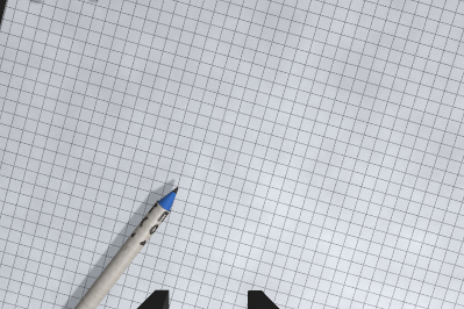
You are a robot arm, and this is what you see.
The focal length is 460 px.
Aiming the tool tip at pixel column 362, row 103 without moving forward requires 0.10 meters to the right and 0.07 meters up.
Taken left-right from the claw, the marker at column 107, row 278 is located 0.06 meters to the left.
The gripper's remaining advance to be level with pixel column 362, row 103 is 0.15 meters.
